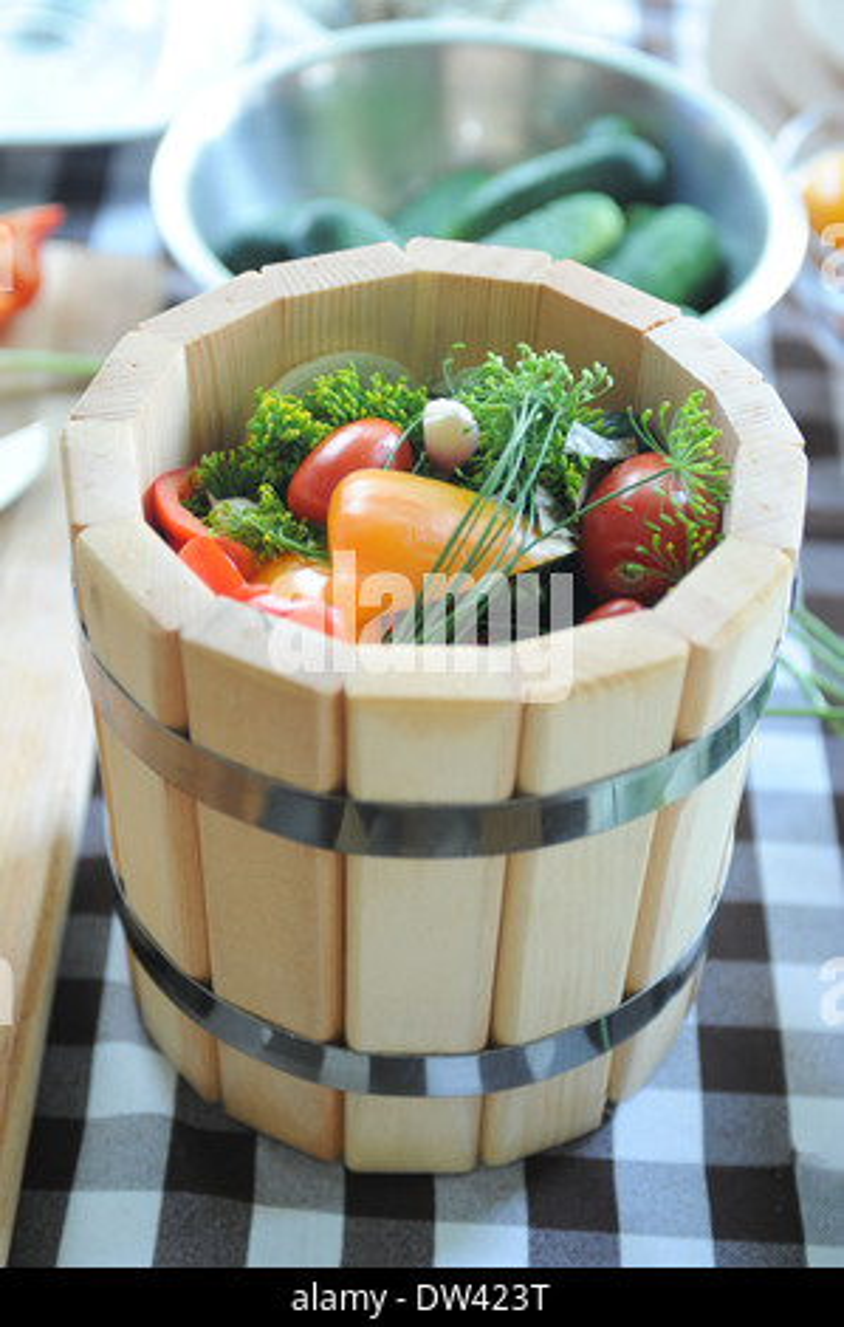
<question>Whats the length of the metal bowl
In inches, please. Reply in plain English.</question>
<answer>It comes to about 11.1 inches.</answer>
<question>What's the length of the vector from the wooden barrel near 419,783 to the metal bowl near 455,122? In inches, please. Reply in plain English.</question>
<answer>Around 22.6 inches, point to point.</answer>
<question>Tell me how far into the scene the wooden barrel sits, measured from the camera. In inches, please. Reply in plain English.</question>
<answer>The depth is 24.9 inches.</answer>
